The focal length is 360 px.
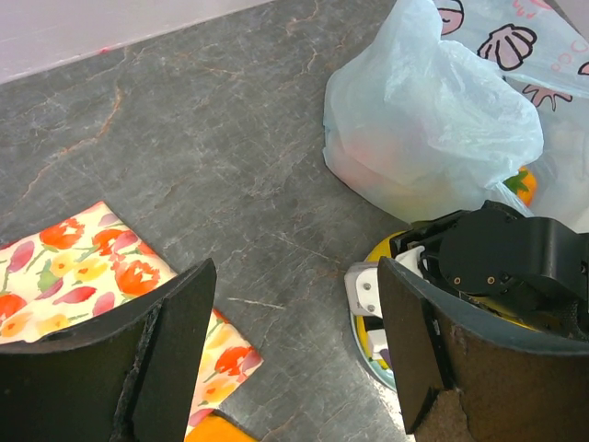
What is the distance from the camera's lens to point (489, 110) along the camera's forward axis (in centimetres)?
30.8

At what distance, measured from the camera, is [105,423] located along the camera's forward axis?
0.220ft

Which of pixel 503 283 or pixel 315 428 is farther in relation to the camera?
pixel 315 428

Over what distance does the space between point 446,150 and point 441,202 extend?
0.237 ft

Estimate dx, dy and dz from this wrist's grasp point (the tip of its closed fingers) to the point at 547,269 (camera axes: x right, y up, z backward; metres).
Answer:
(0.132, -0.006, -0.038)

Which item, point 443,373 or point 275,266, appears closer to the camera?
point 443,373

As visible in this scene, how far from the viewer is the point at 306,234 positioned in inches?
18.01

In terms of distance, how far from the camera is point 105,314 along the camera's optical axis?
9.0 cm

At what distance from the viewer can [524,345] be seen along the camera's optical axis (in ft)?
0.212

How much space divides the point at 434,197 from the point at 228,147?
0.861 ft

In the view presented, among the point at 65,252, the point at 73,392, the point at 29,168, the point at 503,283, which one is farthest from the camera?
the point at 29,168

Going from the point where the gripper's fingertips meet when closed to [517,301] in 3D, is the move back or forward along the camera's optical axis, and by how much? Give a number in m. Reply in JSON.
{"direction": "forward", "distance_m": 0.064}

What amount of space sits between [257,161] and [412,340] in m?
0.395

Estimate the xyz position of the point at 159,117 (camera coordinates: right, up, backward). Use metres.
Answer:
(-0.182, 0.136, -0.467)

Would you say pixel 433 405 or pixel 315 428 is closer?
pixel 433 405

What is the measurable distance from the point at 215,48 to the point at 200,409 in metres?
0.458

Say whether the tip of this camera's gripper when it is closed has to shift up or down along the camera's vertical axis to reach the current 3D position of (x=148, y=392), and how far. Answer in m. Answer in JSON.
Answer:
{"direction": "down", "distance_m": 0.021}

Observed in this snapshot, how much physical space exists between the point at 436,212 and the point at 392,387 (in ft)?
0.677

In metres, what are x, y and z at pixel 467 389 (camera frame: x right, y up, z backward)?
(0.033, -0.033, -0.071)

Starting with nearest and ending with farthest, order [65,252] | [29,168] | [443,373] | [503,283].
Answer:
1. [443,373]
2. [503,283]
3. [65,252]
4. [29,168]

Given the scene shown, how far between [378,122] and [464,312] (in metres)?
0.310

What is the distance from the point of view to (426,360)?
9.3 cm

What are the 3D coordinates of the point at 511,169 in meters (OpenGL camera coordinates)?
(0.186, 0.046, -0.314)

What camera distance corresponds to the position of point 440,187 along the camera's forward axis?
36.8cm

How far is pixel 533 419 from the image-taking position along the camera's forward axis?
0.056 metres

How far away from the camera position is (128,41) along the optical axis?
0.487 m

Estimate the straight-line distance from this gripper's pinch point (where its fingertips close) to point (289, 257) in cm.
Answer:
29.8
